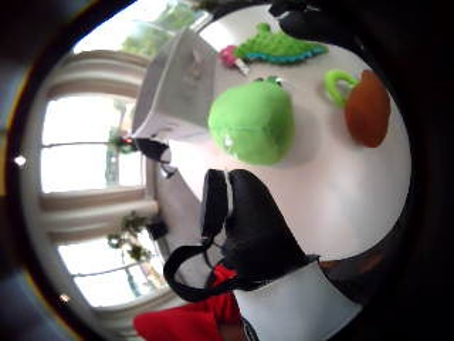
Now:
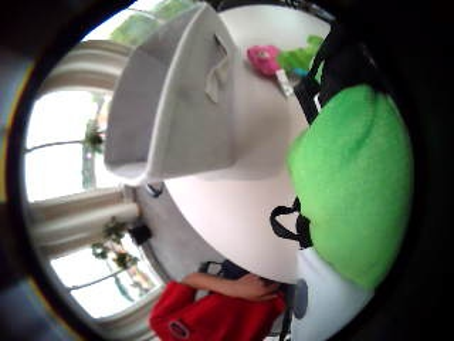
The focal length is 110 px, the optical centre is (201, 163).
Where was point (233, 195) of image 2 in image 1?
[212, 151]
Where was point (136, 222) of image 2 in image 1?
[155, 218]
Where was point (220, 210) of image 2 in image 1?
[204, 166]
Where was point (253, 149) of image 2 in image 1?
hidden
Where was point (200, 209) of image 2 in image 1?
[192, 169]
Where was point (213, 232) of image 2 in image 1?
[200, 188]
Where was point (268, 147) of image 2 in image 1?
hidden
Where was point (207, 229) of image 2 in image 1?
[196, 187]
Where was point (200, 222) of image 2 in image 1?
[192, 181]
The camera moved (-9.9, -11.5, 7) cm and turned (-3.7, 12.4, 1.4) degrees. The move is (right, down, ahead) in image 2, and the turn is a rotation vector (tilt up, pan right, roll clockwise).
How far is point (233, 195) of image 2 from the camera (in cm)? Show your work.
In image 1: (212, 151)
Lens distortion: small
Without the rotation = (212, 151) rotated by (3.7, -12.4, -1.4) degrees = (188, 144)
Disparity in y = 144 - 195 = -51 px
Pixels from centre = 144 - 163 = -19 px
Depth = (focal length * move down - pixels from centre * move ahead) / disparity = (110 * (-11.5) - (-19) * 7) / (-51) = (-1265 - (-133)) / (-51) = -1132 / (-51) = 22.2 cm
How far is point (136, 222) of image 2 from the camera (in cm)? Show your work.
In image 1: (155, 218)
Lens distortion: too large to triangulate
Estimated depth ~ 204.0 cm
